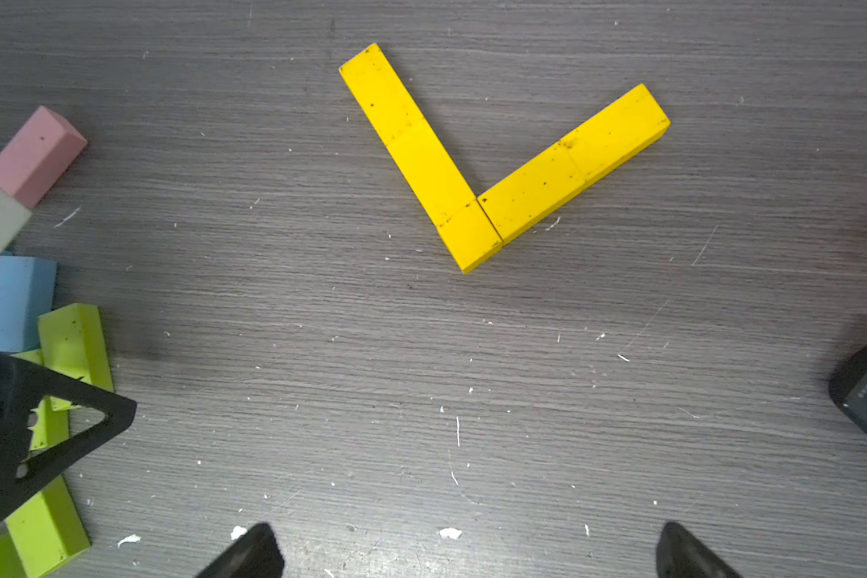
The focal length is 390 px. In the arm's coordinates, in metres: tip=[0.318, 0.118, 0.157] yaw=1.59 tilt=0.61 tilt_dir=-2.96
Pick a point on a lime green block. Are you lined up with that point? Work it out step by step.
Lime green block: at (44, 524)
Where the gripper would land, going straight down: (505, 441)
Error right in the image ≈ -0.290 m
Error up in the image ≈ -0.052 m
Image right, in the arm's axes = (cos(yaw), sin(yaw)) = (cos(1.59), sin(1.59)) = (-0.019, 1.000)
Image up, in the arm's axes = (-sin(yaw), cos(yaw)) = (-1.000, -0.019)
Move = error right × image right + error up × image up = -0.290 × (-0.019, 1.000) + (-0.052) × (-1.000, -0.019) = (0.058, -0.289) m
Goal = tip + move = (0.318, 0.118) + (0.058, -0.289) = (0.376, -0.171) m
Distance to move = √(0.058² + (-0.289)²) = 0.295 m
Lined up (within 0.02 m)? 0.295 ≥ 0.02, so no
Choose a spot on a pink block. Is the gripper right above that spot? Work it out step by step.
Pink block: at (44, 146)
Where the gripper would land, going straight down: (505, 441)
Error right in the image ≈ -0.317 m
Error up in the image ≈ 0.181 m
Image right, in the arm's axes = (cos(yaw), sin(yaw)) = (cos(1.59), sin(1.59)) = (-0.019, 1.000)
Image up, in the arm's axes = (-sin(yaw), cos(yaw)) = (-1.000, -0.019)
Move = error right × image right + error up × image up = -0.317 × (-0.019, 1.000) + 0.181 × (-1.000, -0.019) = (-0.175, -0.320) m
Goal = tip + move = (0.318, 0.118) + (-0.175, -0.320) = (0.143, -0.202) m
Distance to move = √((-0.175)² + (-0.320)²) = 0.365 m
Lined up (within 0.02 m)? 0.365 ≥ 0.02, so no
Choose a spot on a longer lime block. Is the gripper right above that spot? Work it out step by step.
Longer lime block: at (71, 336)
Where the gripper would land, going straight down: (505, 441)
Error right in the image ≈ -0.280 m
Error up in the image ≈ 0.058 m
Image right, in the arm's axes = (cos(yaw), sin(yaw)) = (cos(1.59), sin(1.59)) = (-0.019, 1.000)
Image up, in the arm's axes = (-sin(yaw), cos(yaw)) = (-1.000, -0.019)
Move = error right × image right + error up × image up = -0.280 × (-0.019, 1.000) + 0.058 × (-1.000, -0.019) = (-0.053, -0.281) m
Goal = tip + move = (0.318, 0.118) + (-0.053, -0.281) = (0.265, -0.163) m
Distance to move = √((-0.053)² + (-0.281)²) = 0.286 m
Lined up (within 0.02 m)? 0.286 ≥ 0.02, so no
